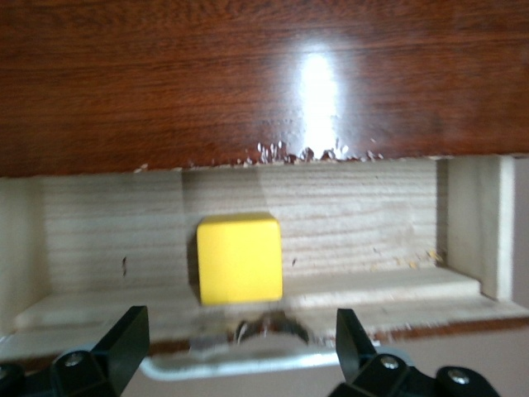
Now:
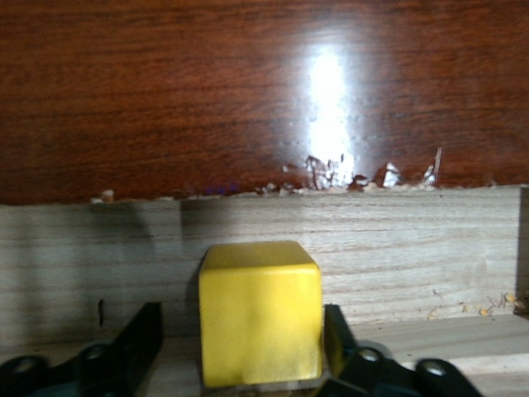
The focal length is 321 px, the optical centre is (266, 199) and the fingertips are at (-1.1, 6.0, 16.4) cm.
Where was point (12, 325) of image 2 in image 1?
[60, 276]
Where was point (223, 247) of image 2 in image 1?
[214, 216]
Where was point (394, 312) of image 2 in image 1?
[344, 265]
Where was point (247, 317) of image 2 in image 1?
[231, 255]
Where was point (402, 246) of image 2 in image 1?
[348, 215]
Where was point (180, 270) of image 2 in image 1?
[182, 235]
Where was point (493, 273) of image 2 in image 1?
[419, 235]
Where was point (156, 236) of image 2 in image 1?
[165, 209]
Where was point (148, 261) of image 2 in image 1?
[159, 228]
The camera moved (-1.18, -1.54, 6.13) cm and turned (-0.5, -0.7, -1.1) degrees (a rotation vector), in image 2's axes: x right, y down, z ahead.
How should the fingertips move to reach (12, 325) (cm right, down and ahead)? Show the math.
In image 1: (60, 276)
Lens distortion: small
Corrected for the turn = (60, 276) rotated by (0.5, 0.7, 1.1) degrees = (65, 269)
Parallax in y = 269 - 325 = -56 px
Pixels from centre = 269 - 199 = 70 px
Depth = (focal length * move down - pixels from centre * move ahead) / parallax = (321 * (-1.54) - 70 * 6.13) / (-56) = (-494.34 - 429.1) / (-56) = -923.44 / (-56) = 16.5 cm
Right of the camera = (x - centre x) * depth / focal length = (12 - 266) * 16.5 / 321 = -13.1 cm
Down from the camera = (y - centre y) * depth / focal length = (325 - 199) * 16.5 / 321 = 6.5 cm
From the fingertips = (right, down, depth) - fingertips = (-13.1, 6.5, 16.5) - (-1.1, 6.0, 16.4) = (-12.0, 0.5, 0.1) cm
If I closed now, would that point be between the fingertips? no
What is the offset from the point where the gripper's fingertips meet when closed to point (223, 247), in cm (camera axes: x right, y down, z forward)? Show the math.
In image 1: (214, 216)
Lens distortion: small
Corrected for the turn = (214, 216) rotated by (0.5, 0.7, 1.1) degrees = (218, 212)
Parallax in y = 212 - 247 = -35 px
Pixels from centre = 212 - 199 = 13 px
Depth = (focal length * move down - pixels from centre * move ahead) / parallax = (321 * (-1.54) - 13 * 6.13) / (-35) = (-494.34 - 79.69) / (-35) = -574.03 / (-35) = 16.4 cm
Right of the camera = (x - centre x) * depth / focal length = (223 - 266) * 16.4 / 321 = -2.2 cm
Down from the camera = (y - centre y) * depth / focal length = (247 - 199) * 16.4 / 321 = 2.5 cm
From the fingertips = (right, down, depth) - fingertips = (-2.2, 2.5, 16.4) - (-1.1, 6.0, 16.4) = (-1.1, -3.5, 0.0) cm
If I closed now, would that point be between the fingertips? no
